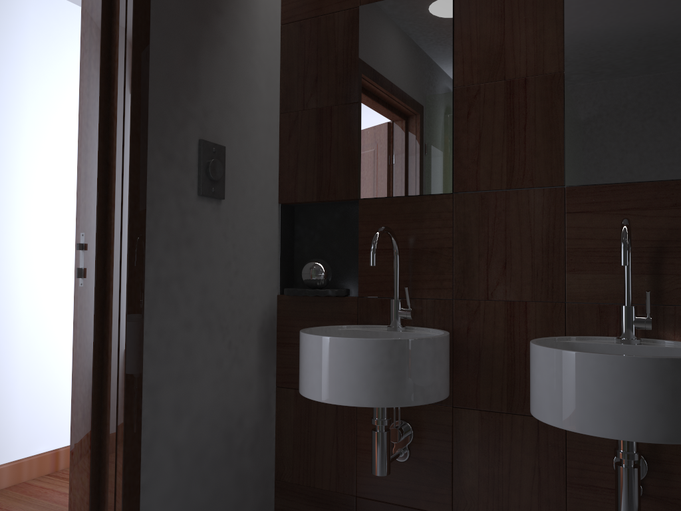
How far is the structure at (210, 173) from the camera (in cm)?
174.6
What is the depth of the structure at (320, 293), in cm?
198.0
